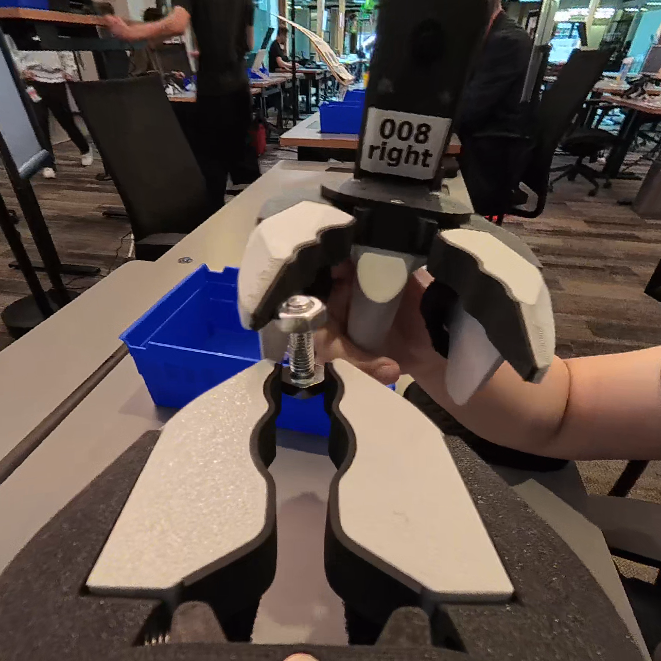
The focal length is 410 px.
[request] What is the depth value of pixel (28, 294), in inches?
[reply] 88.1 in
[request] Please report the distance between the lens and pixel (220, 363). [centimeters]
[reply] 42.0 cm
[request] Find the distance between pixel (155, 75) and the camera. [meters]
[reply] 1.513 m
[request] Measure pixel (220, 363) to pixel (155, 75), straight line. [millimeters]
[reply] 1480 mm
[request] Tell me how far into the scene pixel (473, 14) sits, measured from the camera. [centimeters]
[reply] 18.7 cm
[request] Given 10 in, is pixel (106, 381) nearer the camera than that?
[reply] No
